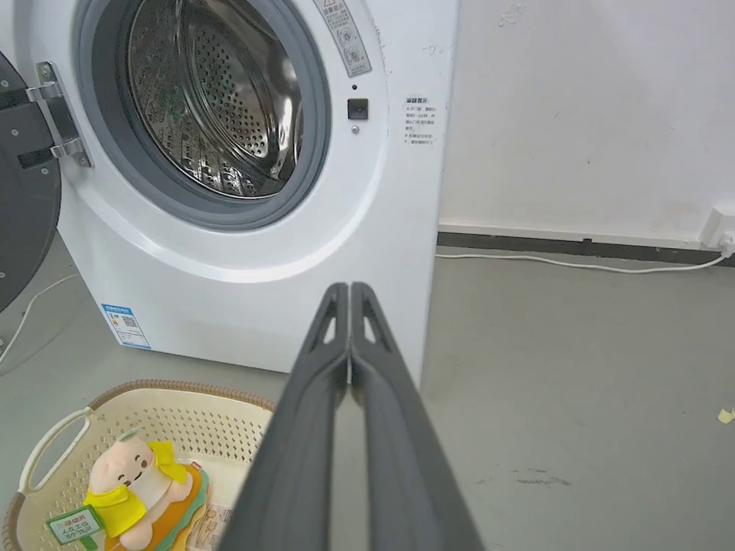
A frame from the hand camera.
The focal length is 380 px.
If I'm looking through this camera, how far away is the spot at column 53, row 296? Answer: Estimated at 0.924 m.
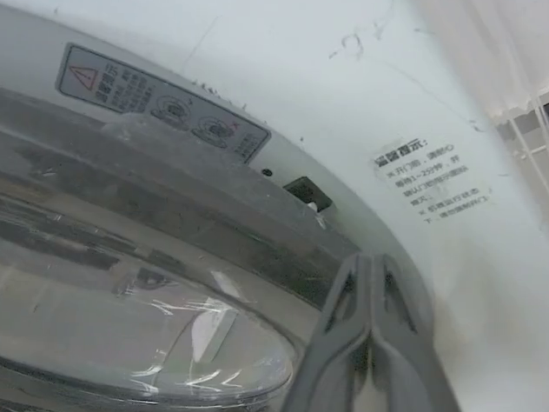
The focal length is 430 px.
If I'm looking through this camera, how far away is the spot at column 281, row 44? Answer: Estimated at 0.131 m.
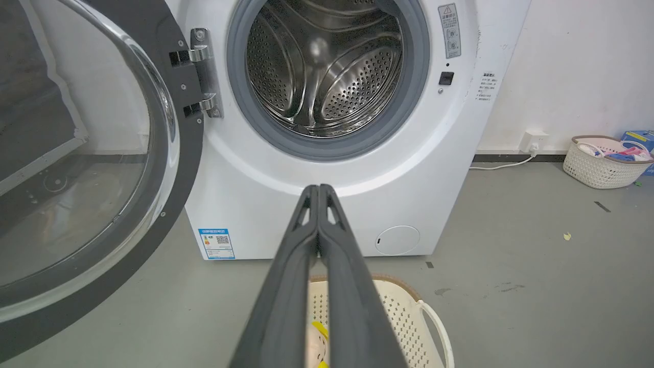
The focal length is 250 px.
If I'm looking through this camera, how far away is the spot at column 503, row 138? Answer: Estimated at 1.081 m.
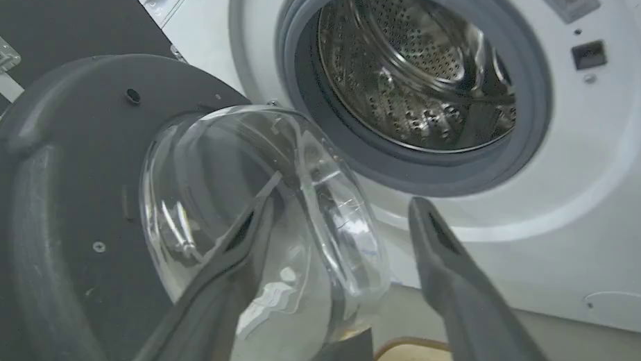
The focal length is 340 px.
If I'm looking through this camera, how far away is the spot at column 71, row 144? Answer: Estimated at 0.242 m.
